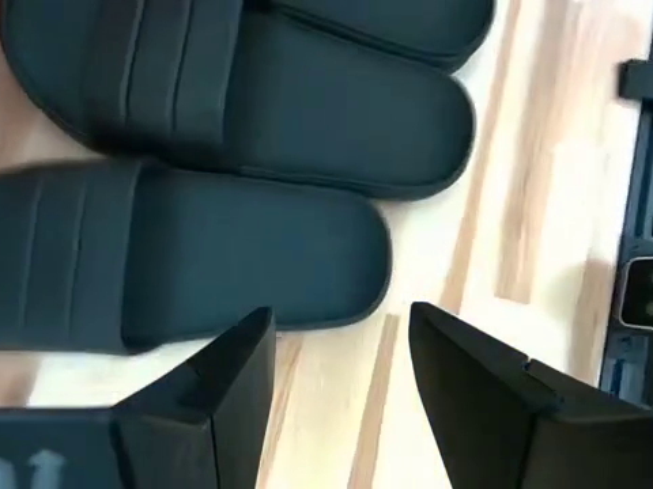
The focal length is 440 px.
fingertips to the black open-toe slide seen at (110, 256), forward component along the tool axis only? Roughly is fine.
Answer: about 84 millimeters
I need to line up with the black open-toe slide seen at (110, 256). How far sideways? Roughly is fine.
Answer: 97 millimeters left
